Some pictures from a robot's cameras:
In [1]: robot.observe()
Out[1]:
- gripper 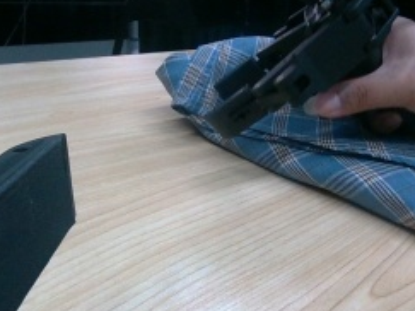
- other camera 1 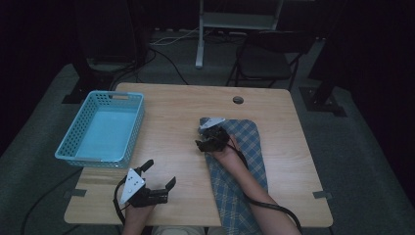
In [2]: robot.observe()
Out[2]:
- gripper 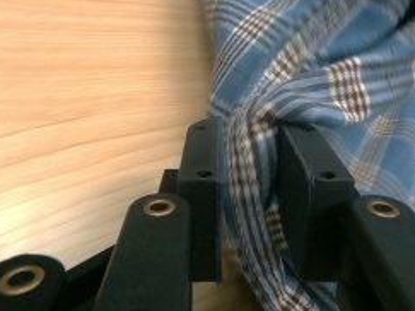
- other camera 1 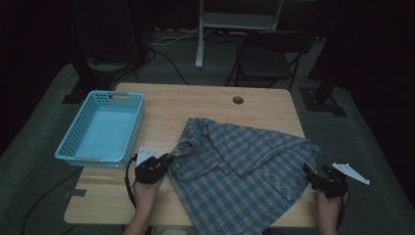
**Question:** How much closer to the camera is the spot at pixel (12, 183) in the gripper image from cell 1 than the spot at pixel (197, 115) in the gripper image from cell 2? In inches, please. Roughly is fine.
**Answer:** 4 inches

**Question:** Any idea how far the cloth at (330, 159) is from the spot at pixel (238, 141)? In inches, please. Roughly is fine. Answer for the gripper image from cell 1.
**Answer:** approx. 3 inches

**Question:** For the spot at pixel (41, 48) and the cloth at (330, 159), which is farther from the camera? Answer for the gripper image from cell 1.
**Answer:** the spot at pixel (41, 48)

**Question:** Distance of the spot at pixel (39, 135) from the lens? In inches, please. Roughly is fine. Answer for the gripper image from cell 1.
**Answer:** approx. 12 inches

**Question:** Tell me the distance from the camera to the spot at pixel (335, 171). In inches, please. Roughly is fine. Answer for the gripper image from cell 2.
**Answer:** approx. 3 inches

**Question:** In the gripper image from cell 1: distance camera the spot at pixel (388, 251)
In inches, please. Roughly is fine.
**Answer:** approx. 8 inches

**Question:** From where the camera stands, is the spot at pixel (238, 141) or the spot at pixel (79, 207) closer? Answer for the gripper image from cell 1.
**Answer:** the spot at pixel (79, 207)

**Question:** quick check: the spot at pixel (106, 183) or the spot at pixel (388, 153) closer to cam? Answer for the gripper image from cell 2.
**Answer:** the spot at pixel (106, 183)

